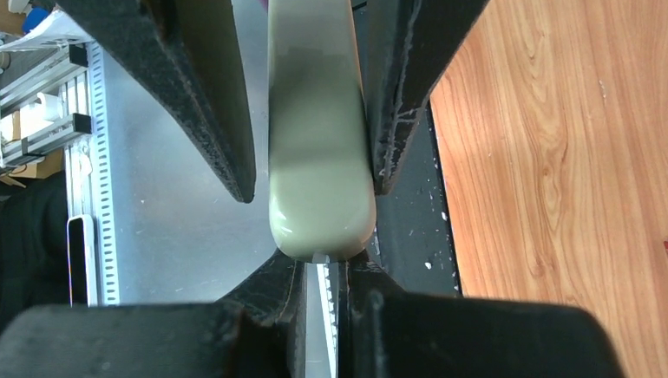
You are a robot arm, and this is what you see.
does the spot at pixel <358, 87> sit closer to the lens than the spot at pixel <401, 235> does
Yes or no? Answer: yes
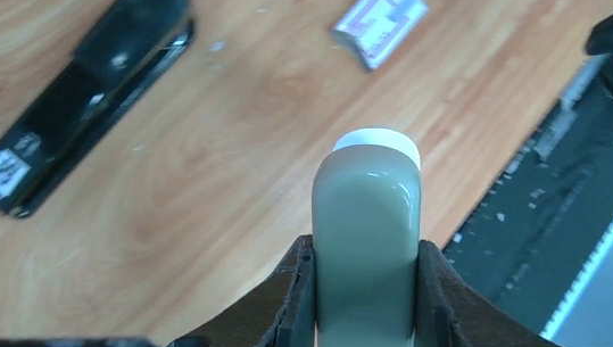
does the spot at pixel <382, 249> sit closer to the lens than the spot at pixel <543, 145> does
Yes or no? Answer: yes
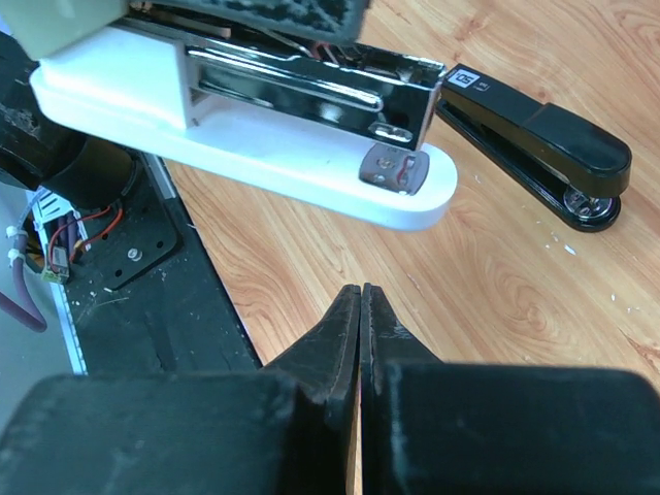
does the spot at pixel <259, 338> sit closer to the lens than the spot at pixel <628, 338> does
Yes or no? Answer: no
